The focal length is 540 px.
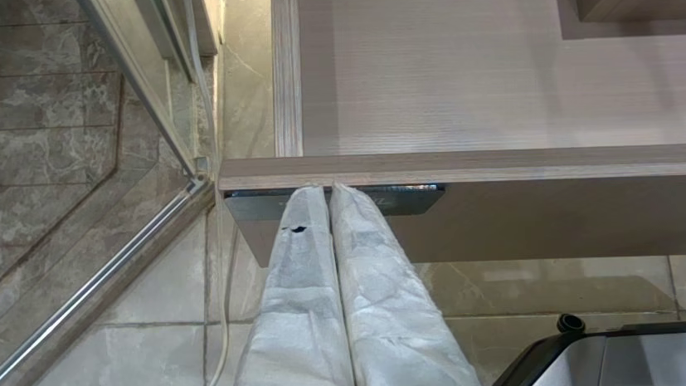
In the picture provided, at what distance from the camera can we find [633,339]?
0.443 m

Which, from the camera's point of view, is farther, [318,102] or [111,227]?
[111,227]

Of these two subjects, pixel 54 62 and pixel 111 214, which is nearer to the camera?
pixel 111 214

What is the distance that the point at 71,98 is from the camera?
2.297ft

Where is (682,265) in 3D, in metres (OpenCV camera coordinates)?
(0.415, 0.091, 0.714)

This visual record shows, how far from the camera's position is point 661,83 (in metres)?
0.485

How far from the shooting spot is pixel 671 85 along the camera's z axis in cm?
48.5

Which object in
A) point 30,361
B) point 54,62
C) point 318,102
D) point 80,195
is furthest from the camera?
point 54,62

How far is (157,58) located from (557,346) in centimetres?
46.4

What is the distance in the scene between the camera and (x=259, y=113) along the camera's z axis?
731mm

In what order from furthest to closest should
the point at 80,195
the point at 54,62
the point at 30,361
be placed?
the point at 54,62 > the point at 80,195 > the point at 30,361

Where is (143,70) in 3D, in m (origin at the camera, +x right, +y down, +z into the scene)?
(-0.169, -0.103, 0.447)

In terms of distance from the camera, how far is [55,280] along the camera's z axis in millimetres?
615

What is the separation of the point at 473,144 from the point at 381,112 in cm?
7.8

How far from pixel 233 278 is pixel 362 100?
313 millimetres

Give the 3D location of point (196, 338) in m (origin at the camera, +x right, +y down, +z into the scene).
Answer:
(-0.179, 0.177, 0.635)

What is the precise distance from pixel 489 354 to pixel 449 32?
38.7cm

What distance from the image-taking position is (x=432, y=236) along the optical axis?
0.302m

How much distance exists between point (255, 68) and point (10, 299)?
0.433 m

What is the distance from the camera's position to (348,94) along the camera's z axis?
46.3 cm

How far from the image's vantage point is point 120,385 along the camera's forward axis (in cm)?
60.7

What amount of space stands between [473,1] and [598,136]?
6.11 inches

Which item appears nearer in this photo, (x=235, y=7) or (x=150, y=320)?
(x=150, y=320)
